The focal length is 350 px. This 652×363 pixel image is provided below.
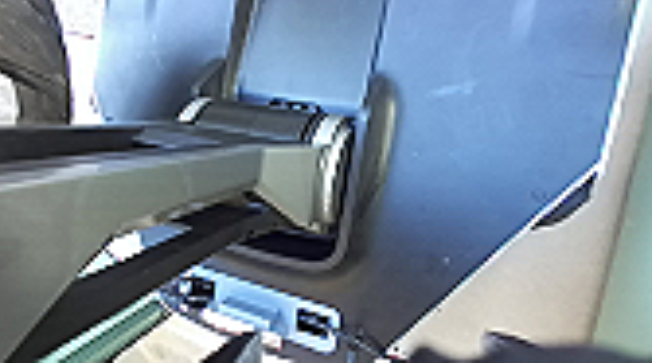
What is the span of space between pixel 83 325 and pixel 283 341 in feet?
1.113

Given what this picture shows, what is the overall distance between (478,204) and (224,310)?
13.55 inches

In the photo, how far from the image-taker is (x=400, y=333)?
0.399 metres

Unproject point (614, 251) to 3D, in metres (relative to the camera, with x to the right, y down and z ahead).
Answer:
(0.460, 0.112, 0.564)

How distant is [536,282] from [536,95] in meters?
0.409

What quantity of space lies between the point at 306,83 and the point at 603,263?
1.806ft

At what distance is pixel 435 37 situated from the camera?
372 mm

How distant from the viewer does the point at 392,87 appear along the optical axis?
385mm

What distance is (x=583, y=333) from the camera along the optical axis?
599mm

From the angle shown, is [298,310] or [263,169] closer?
[263,169]

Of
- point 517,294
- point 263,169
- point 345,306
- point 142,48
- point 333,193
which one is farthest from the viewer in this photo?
point 517,294

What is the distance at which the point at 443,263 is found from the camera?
37.8 centimetres

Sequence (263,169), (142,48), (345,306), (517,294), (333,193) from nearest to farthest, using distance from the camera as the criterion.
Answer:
(263,169) → (333,193) → (345,306) → (142,48) → (517,294)

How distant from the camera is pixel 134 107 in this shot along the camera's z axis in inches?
20.24

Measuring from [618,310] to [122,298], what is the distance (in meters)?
0.693

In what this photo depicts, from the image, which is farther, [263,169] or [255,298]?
[255,298]

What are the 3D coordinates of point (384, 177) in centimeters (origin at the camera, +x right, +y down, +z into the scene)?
(6.4, -0.4, 38.7)

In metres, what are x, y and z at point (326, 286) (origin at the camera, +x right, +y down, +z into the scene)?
(0.000, 0.127, 0.424)

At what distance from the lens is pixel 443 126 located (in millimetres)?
372

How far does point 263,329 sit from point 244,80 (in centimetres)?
32.0

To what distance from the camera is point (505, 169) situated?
0.359 meters

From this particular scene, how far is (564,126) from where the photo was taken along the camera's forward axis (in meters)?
0.341
